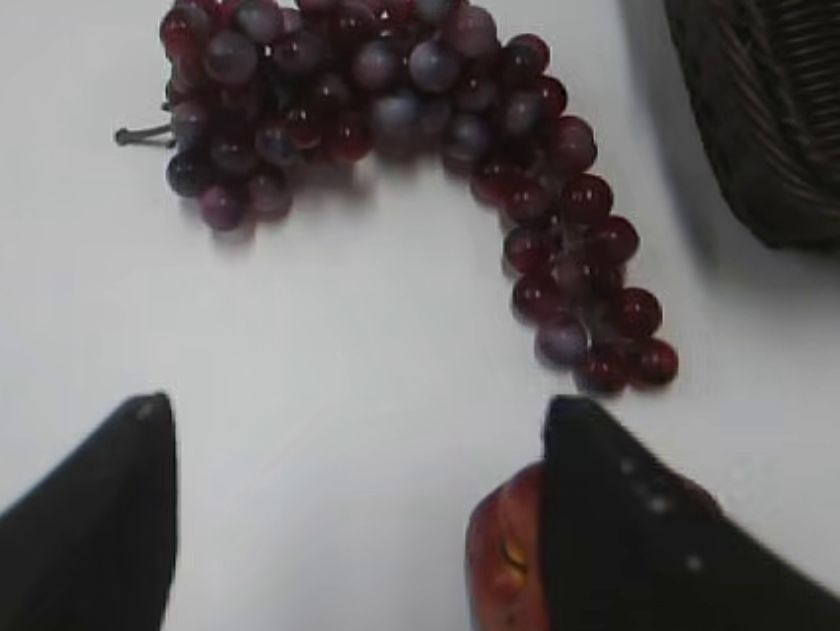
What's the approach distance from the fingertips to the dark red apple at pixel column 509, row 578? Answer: In the pointing direction, the distance still to close between the jaws and the dark red apple at pixel column 509, row 578 is 0.142 metres.
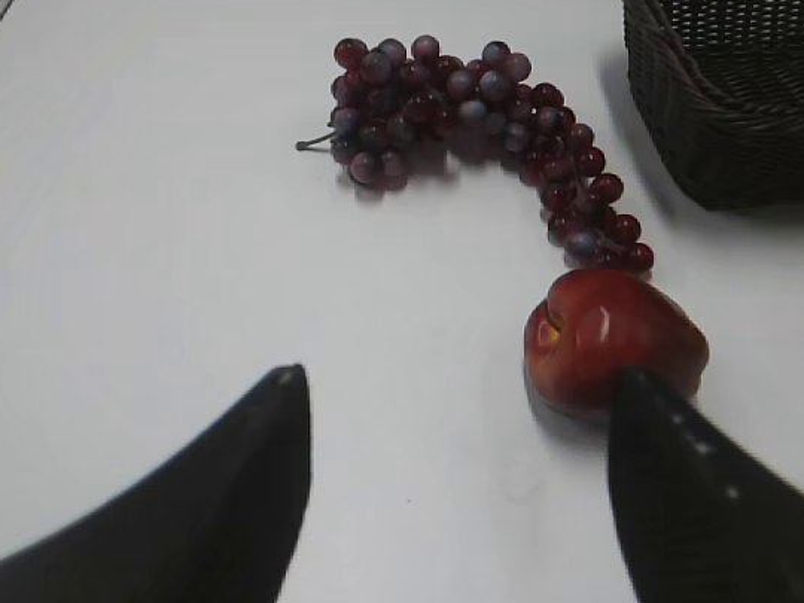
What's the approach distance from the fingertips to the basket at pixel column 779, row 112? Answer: In the pointing direction, the distance still to close between the jaws and the basket at pixel column 779, row 112 is 0.275 metres.
